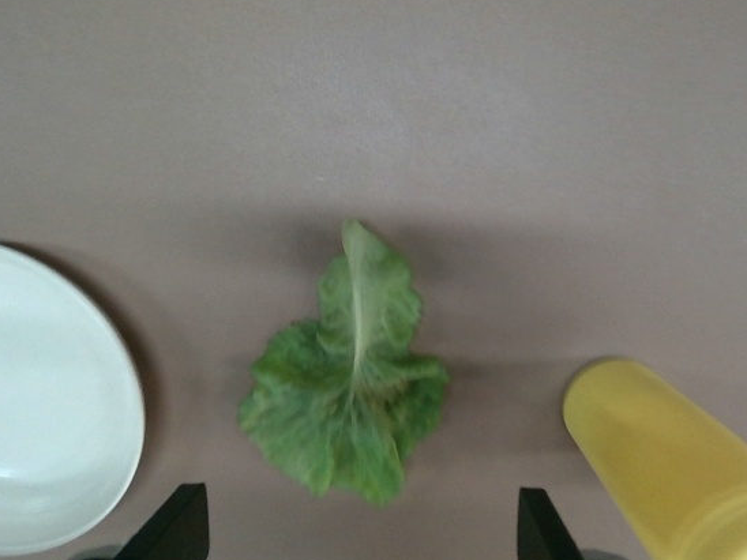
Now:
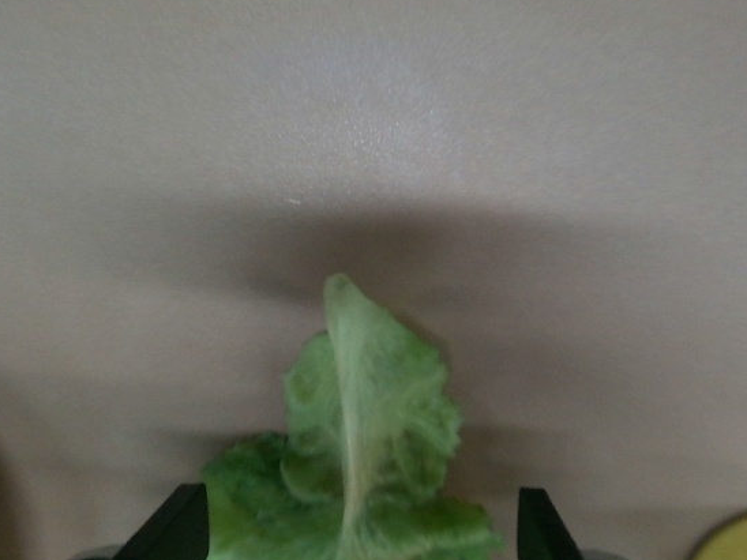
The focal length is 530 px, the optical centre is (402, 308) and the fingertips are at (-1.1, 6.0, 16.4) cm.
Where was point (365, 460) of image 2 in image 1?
[365, 324]
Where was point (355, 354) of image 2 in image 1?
[358, 260]
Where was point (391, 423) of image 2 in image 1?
[380, 302]
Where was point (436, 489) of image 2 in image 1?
[407, 343]
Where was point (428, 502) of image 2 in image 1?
[403, 352]
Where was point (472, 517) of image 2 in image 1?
[428, 360]
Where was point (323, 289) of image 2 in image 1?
[341, 226]
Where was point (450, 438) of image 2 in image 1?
[414, 314]
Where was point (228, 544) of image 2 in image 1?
[286, 381]
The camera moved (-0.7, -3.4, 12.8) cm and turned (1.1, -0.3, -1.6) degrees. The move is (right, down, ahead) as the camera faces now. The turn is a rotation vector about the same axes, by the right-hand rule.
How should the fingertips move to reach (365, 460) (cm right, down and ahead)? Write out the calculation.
Same point in image 1: (365, 324)
Lens distortion: small
Without the rotation = (365, 324) rotated by (-1.1, 0.3, 1.6) degrees = (367, 333)
Shift in y = 333 − 460 = -127 px
Pixels from centre = 333 − 308 = 25 px
Depth = (focal length × move down − pixels from centre × move ahead) / shift = (530 × (-3.4) − 25 × 12.8) / (-127) = (-1802 − 320) / (-127) = -2122 / (-127) = 16.7 cm
Right of the camera = (x − centre x) × depth / focal length = (365 − 402) × 16.7 / 530 = -1.2 cm
Down from the camera = (y − centre y) × depth / focal length = (460 − 308) × 16.7 / 530 = 4.8 cm
Offset = (right, down, depth) − fingertips = (-1.2, 4.8, 16.7) − (-1.1, 6.0, 16.4) = (-0.1, -1.2, 0.3) cm
Between the fingers? maybe
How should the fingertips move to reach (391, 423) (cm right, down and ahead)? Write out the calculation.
Same point in image 1: (380, 302)
Lens distortion: small
Without the rotation = (380, 302) rotated by (-1.1, 0.3, 1.6) degrees = (383, 312)
Shift in y = 312 − 423 = -111 px
Pixels from centre = 312 − 308 = 4 px
Depth = (focal length × move down − pixels from centre × move ahead) / shift = (530 × (-3.4) − 4 × 12.8) / (-111) = (-1802 − 51.2) / (-111) = -1853.2 / (-111) = 16.7 cm
Right of the camera = (x − centre x) × depth / focal length = (391 − 402) × 16.7 / 530 = -0.3 cm
Down from the camera = (y − centre y) × depth / focal length = (423 − 308) × 16.7 / 530 = 3.6 cm
Offset = (right, down, depth) − fingertips = (-0.3, 3.6, 16.7) − (-1.1, 6.0, 16.4) = (0.8, -2.4, 0.3) cm
Between the fingers? no
